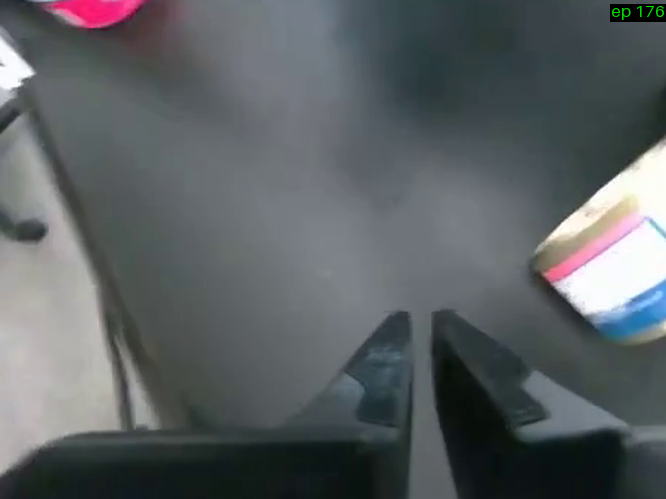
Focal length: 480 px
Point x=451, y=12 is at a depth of 24.0 cm.
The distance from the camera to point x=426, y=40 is 24.3 cm.
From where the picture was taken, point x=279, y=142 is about 26.6 cm away.
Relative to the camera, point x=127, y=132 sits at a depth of 30.3 cm.
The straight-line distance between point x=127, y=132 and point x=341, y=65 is 14.0 cm.
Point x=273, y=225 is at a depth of 26.2 cm.
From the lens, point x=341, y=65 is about 25.8 cm away.
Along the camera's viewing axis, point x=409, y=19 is 24.7 cm out.
